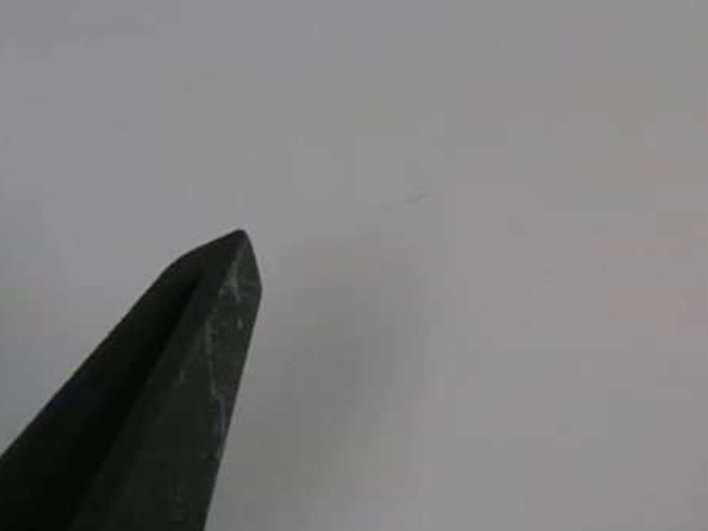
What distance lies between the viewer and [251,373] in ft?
0.841

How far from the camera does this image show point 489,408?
0.250 meters

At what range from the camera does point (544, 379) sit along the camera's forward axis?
25.0 centimetres

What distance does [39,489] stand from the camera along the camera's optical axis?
89 millimetres

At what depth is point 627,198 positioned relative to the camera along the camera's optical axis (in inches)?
10.24

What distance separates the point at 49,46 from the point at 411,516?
0.151m

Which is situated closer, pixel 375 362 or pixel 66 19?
pixel 375 362

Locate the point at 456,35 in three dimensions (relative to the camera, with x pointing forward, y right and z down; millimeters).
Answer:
(274, 28, -62)

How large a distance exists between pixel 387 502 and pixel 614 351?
68 mm

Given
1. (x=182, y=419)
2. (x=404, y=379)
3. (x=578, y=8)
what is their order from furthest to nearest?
(x=578, y=8), (x=404, y=379), (x=182, y=419)

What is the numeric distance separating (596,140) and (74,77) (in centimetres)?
13.5

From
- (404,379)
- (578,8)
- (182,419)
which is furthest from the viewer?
(578,8)

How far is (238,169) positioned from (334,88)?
0.107ft

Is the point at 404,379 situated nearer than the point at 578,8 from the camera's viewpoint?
Yes

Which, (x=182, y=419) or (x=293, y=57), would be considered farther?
(x=293, y=57)

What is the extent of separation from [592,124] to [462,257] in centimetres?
5.1

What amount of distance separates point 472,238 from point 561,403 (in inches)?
1.89

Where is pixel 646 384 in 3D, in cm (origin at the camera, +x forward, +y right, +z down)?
(24.8, 7.4, 3.0)

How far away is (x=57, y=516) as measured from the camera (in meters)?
0.086

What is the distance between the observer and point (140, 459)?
0.091 metres

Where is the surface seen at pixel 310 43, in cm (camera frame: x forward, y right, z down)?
(27.6, -1.0, -5.8)

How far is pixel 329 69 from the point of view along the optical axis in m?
0.273

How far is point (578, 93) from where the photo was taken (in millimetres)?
268
